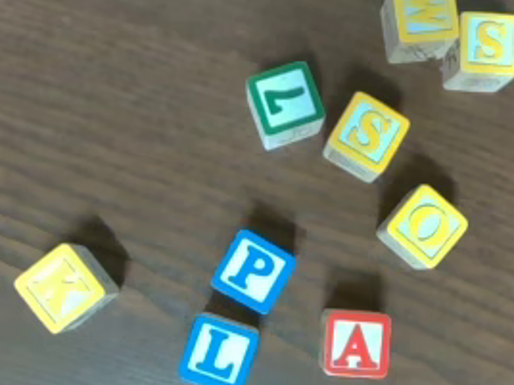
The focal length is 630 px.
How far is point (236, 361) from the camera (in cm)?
28.2
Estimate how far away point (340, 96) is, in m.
0.322
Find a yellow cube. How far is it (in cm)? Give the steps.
Position in the image: (424, 226)
Edge pixels: (399, 256), (446, 201)
Apparent size = sqrt((446 - 399)^2 + (256 - 201)^2) = 72 px
Actual size ≈ 3.4 cm
Distance = focal length * actual size / apparent size = 630 * 3.4 / 72 = 29.8 cm
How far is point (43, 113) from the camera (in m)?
0.310
